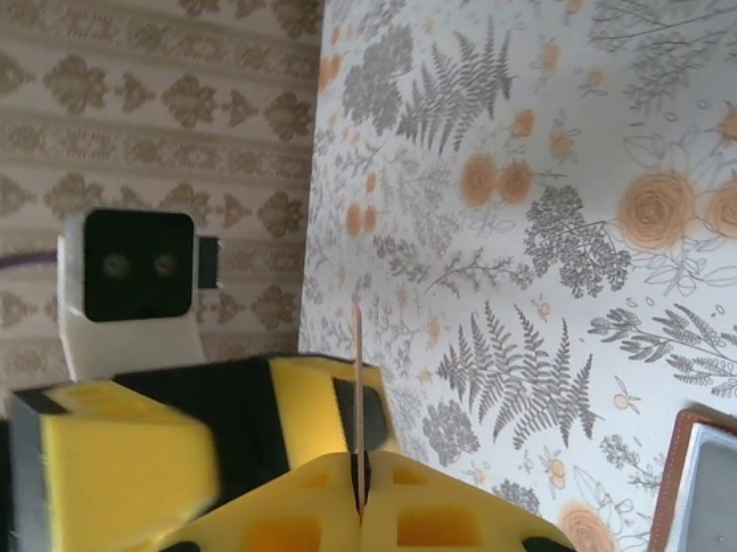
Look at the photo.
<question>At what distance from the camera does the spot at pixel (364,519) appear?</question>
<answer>2.7in from the camera.</answer>
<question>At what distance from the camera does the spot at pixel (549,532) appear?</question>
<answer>2.5in from the camera.</answer>
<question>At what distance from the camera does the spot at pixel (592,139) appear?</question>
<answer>12.1in from the camera.</answer>
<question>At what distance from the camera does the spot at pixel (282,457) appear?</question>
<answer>7.3in from the camera.</answer>
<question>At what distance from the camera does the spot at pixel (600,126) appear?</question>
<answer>11.9in from the camera.</answer>
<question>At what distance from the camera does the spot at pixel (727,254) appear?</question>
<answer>9.5in from the camera.</answer>
